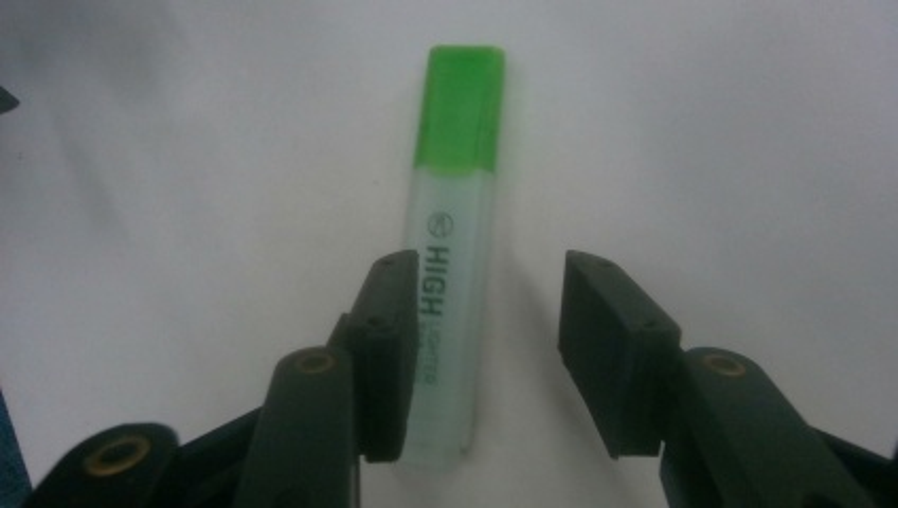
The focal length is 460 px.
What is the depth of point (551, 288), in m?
0.140
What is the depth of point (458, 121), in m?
0.137
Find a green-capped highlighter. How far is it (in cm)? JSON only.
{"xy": [447, 236], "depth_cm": 13.3}
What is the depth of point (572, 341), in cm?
9.3
